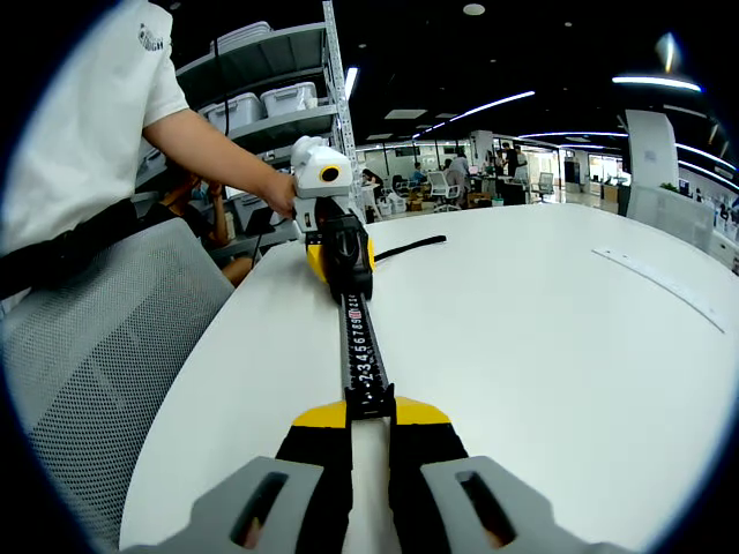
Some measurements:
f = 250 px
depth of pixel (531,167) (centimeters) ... 447.7
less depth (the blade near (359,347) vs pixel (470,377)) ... pixel (470,377)
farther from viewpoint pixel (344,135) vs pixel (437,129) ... pixel (437,129)
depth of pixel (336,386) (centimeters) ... 15.1
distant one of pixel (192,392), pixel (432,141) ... pixel (432,141)
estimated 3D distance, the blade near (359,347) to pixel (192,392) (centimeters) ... 15.0
